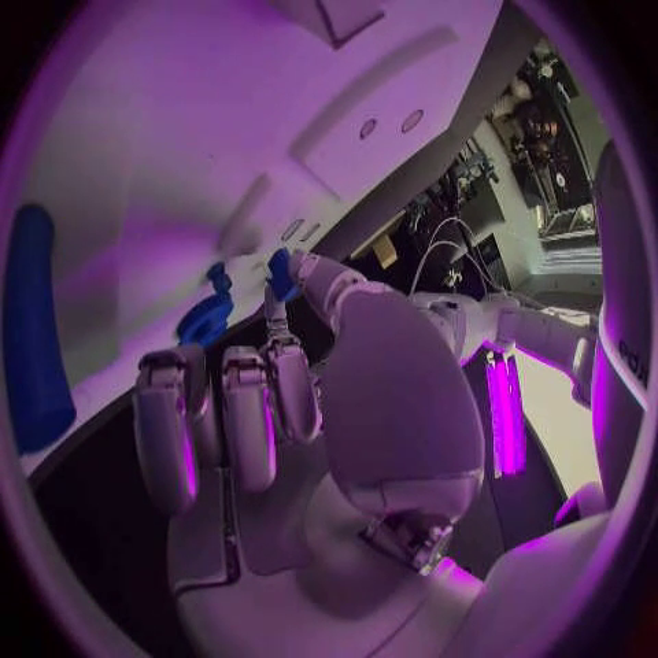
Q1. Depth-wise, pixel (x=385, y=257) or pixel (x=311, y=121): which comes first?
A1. Pixel (x=311, y=121).

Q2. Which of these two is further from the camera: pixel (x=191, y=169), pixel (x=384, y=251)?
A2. Pixel (x=384, y=251).

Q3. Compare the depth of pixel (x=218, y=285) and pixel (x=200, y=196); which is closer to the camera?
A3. Pixel (x=200, y=196).

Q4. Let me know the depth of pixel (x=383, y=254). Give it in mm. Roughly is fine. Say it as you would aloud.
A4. One thousand seven hundred seventy-six millimetres.

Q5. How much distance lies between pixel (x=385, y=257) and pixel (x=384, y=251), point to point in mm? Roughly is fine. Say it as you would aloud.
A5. Forty-seven millimetres.

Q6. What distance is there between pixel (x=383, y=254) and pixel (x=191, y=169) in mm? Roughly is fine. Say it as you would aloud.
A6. One thousand nine hundred thirty-four millimetres.

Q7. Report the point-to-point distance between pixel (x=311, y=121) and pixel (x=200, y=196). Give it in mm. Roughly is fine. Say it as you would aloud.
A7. Fifty-six millimetres.

